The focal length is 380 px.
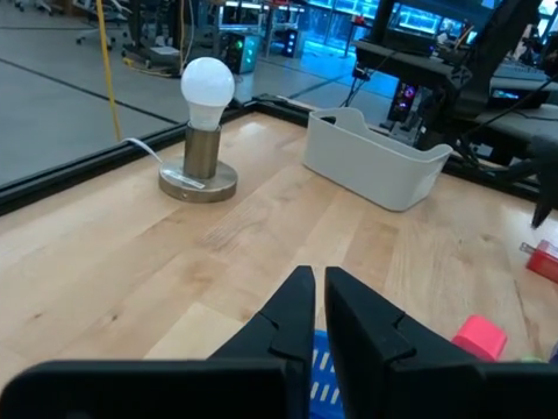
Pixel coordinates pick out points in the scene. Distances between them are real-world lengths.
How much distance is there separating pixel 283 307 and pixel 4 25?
20.079ft

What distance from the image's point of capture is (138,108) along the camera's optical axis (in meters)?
3.143

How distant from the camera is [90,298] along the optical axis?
29.3 centimetres

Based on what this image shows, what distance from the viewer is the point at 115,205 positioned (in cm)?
40.7

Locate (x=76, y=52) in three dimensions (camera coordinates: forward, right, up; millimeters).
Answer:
(4258, -2292, 1767)

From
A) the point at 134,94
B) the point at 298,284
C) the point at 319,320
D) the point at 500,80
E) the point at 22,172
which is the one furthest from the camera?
the point at 134,94

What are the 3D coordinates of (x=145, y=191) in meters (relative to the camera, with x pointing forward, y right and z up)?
(0.446, -0.157, 0.021)

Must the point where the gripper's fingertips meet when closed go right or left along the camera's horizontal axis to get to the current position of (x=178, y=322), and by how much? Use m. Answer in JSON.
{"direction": "left", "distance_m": 0.089}

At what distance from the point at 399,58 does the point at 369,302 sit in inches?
45.05

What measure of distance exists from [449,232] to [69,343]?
460 mm

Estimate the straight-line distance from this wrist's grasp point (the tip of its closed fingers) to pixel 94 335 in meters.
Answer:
0.221

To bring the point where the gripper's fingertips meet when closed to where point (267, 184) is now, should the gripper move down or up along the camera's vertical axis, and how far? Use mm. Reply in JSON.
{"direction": "up", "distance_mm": 55}

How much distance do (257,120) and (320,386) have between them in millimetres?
596

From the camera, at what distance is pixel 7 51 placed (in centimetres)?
376.0

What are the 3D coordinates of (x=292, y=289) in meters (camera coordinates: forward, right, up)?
(0.088, 0.003, -0.019)

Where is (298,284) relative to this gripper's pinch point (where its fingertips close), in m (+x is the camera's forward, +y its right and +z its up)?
(-0.018, -0.007, 0.002)

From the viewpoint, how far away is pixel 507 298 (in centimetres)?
40.2

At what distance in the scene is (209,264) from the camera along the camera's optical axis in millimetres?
356

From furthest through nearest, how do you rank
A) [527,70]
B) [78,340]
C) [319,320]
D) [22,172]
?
[22,172] → [527,70] → [319,320] → [78,340]

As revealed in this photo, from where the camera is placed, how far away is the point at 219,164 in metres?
0.503

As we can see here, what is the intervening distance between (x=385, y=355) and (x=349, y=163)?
498 mm

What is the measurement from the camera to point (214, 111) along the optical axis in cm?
42.1

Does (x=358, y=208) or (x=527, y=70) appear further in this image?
(x=527, y=70)

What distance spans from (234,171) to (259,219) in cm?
9.1

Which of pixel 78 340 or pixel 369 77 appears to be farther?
pixel 369 77

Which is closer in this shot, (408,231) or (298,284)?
(298,284)

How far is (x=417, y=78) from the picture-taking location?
3.431 feet
